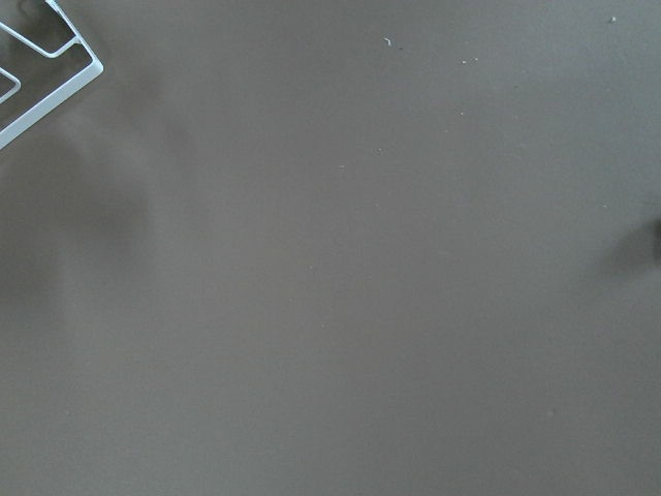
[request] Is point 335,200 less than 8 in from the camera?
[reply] no
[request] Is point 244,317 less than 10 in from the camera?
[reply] no
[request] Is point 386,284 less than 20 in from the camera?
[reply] yes
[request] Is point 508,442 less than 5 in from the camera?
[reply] no
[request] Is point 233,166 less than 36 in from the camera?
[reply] yes
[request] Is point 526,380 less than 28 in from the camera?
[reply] yes
